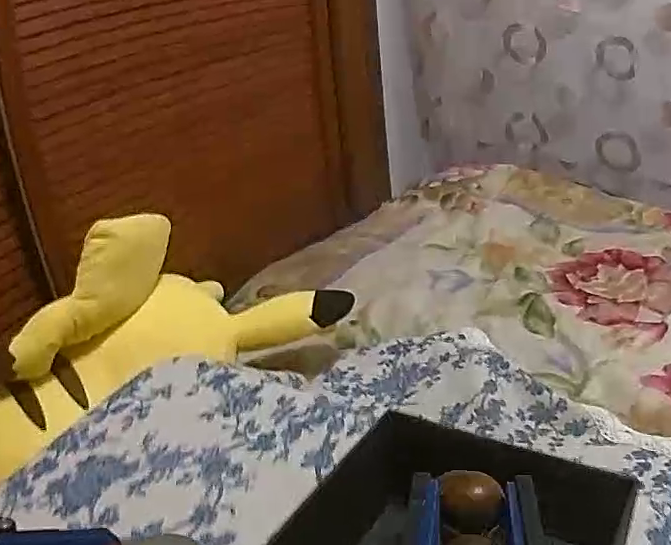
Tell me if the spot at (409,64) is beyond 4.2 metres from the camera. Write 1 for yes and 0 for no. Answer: 0
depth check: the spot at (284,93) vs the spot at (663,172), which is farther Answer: the spot at (663,172)
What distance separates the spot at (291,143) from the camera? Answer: about 1.28 metres
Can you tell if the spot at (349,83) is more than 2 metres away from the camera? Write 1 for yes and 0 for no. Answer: 0
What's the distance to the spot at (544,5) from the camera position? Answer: about 1.84 metres
